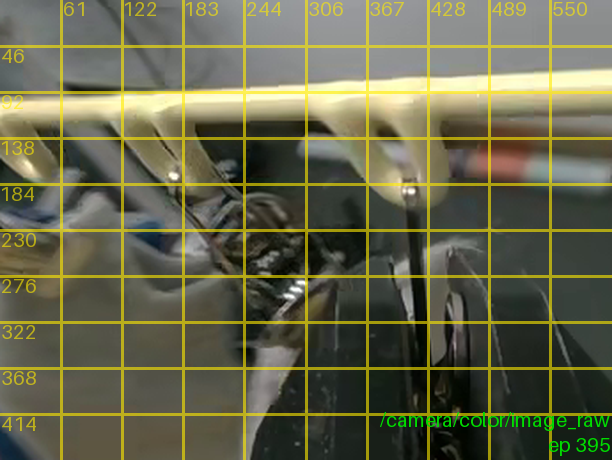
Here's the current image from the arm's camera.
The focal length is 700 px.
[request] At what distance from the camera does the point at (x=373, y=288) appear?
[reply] Its depth is about 3.3 inches.
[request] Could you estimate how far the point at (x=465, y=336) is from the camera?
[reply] Roughly 3.2 inches from the viewpoint.
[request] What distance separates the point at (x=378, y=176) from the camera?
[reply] Its depth is about 3.9 inches.
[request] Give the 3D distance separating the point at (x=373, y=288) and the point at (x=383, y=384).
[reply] About 0.7 inches.
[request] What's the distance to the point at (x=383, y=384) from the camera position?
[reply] Depth: 2.7 inches.
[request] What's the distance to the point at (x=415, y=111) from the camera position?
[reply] I'd estimate 3.2 inches.
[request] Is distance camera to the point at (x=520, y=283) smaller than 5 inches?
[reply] Yes.
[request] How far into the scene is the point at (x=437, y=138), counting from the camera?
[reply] About 3.4 inches.
